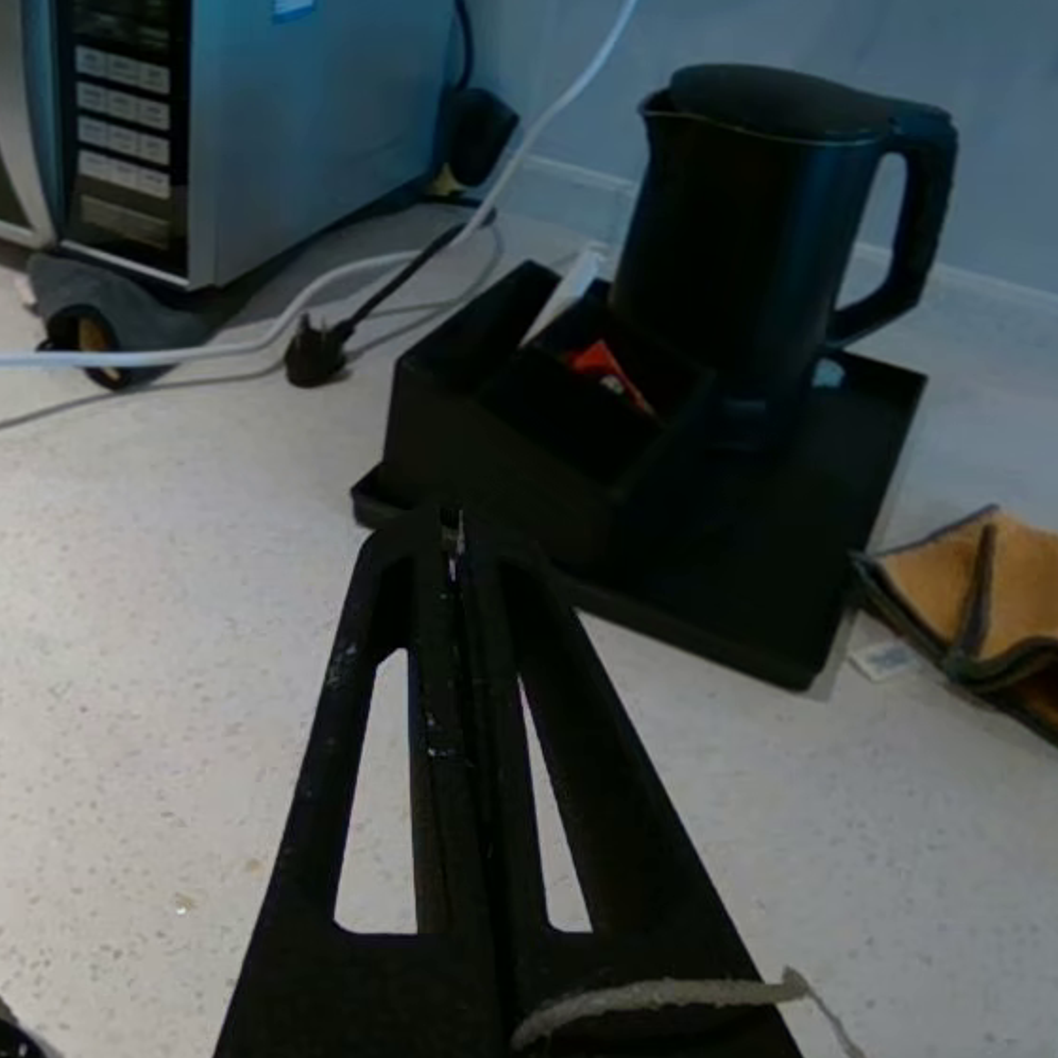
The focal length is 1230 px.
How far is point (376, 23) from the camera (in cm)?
78.8
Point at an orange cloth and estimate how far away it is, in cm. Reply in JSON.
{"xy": [1043, 631], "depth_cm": 55.6}
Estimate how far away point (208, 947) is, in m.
0.411
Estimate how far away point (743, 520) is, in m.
0.631
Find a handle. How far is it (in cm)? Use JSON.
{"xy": [924, 131], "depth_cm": 62.9}
